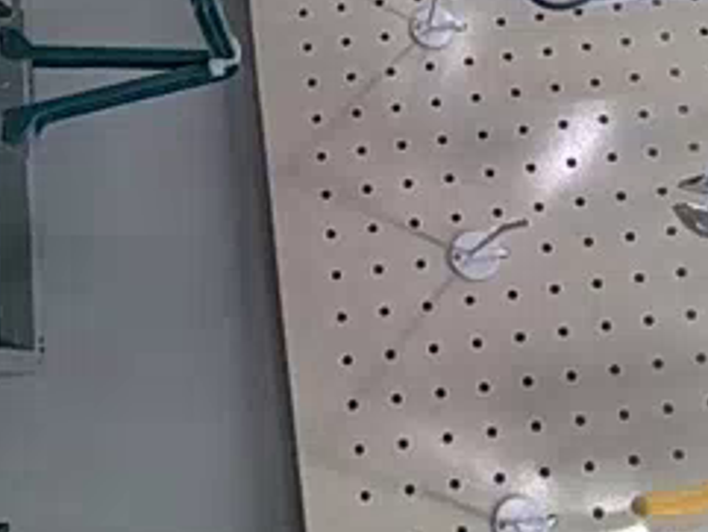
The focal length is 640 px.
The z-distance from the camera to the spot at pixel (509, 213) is 0.444 m.
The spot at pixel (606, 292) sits 0.432 m from the camera.
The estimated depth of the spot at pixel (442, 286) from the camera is 0.433 m.
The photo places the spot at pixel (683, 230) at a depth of 0.441 m.
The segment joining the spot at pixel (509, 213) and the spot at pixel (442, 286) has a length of 0.071 m.
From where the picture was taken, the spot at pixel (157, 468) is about 0.438 m away.
